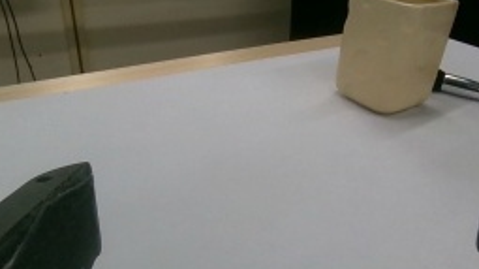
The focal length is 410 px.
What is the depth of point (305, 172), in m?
0.314
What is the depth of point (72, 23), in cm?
138.0
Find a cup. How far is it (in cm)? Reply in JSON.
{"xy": [399, 23], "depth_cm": 35.6}
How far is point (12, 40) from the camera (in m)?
1.290
